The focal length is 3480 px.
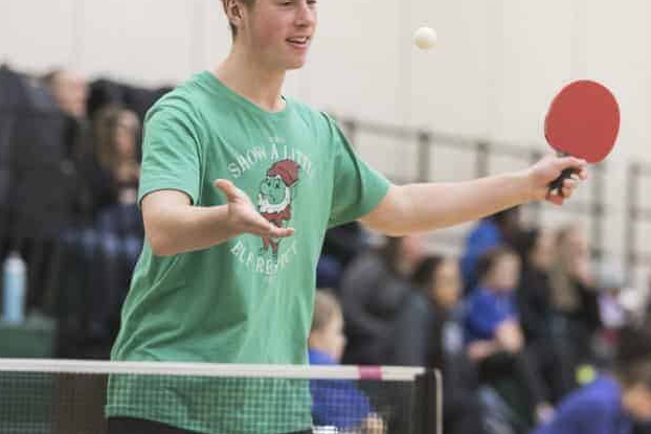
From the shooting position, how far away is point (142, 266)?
7.07 metres

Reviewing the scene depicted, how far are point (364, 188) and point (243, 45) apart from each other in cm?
62

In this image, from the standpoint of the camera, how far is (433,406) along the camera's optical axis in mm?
6054

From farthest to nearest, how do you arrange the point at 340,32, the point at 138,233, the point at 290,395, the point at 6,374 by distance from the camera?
the point at 340,32
the point at 138,233
the point at 6,374
the point at 290,395

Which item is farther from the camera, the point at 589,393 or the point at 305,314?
the point at 589,393

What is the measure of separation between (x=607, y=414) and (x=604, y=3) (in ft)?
35.0

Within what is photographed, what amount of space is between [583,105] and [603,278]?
18.4 meters

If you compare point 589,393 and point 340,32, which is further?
point 340,32

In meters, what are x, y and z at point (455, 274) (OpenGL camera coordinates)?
(0.74, -0.33, -19.76)

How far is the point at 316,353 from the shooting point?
43.5 ft

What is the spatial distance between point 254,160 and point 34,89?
11693mm

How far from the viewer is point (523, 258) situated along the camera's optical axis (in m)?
22.9

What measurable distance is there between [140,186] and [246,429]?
540mm

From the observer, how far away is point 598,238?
27.0 meters

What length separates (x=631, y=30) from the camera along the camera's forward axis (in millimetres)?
28613

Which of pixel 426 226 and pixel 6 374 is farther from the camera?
pixel 6 374

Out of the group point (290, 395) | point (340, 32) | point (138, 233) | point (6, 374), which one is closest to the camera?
point (290, 395)

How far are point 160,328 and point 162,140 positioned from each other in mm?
454

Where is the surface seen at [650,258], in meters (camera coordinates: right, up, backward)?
(2.74, -0.35, -29.41)

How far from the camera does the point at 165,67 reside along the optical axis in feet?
73.9

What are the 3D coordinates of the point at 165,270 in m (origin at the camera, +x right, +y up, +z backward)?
(-0.32, -0.11, -6.91)

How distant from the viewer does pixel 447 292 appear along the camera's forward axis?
64.1 feet

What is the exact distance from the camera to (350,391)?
8869 mm
